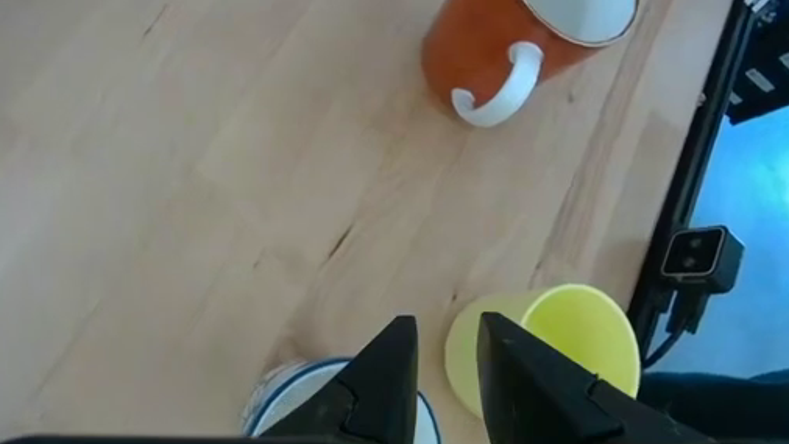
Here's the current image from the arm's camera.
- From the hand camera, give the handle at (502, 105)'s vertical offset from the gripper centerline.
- up: 0.035 m
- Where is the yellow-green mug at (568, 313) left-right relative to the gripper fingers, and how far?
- right: 0.094 m
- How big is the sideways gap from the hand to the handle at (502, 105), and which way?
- right: 0.052 m
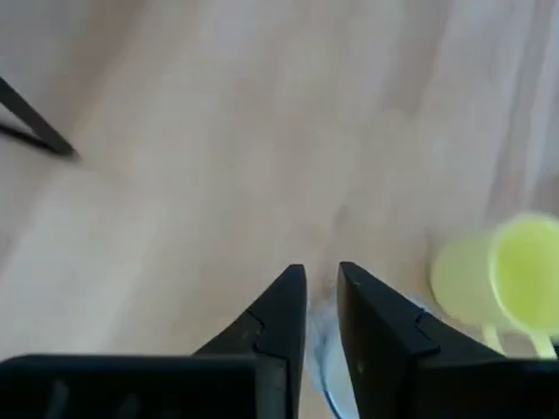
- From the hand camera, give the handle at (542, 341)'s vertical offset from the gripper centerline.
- down: 0.117 m
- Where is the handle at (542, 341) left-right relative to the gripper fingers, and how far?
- right: 0.174 m
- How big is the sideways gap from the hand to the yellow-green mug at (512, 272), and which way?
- right: 0.191 m
